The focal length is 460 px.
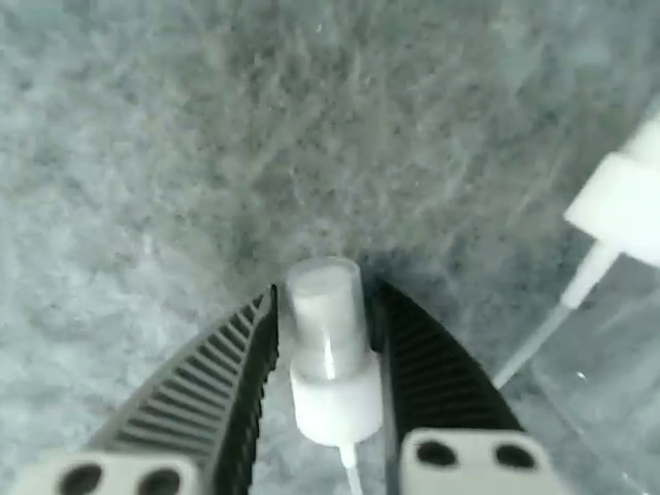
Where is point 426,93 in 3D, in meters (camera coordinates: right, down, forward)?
(0.023, -0.037, 0.109)

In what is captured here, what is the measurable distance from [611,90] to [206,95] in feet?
0.311

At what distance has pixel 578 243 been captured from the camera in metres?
0.126

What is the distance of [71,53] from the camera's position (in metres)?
0.102

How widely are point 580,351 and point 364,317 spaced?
0.069m

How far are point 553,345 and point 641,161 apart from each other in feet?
0.196

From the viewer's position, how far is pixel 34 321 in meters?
0.127

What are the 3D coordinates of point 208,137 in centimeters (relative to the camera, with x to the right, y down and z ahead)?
(-2.8, -2.7, 11.1)

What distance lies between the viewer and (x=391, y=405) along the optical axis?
3.50 inches

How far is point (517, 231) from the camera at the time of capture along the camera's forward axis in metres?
0.124

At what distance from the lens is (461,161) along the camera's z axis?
0.379 ft

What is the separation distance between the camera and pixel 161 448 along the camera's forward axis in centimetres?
7.8

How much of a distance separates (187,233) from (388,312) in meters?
0.055

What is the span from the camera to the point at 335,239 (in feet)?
0.405

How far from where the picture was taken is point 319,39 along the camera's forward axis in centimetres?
10.3

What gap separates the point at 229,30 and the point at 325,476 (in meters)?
0.137

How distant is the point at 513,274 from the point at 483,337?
22mm

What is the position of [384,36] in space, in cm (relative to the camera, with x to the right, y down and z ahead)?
(1.2, -4.7, 10.4)
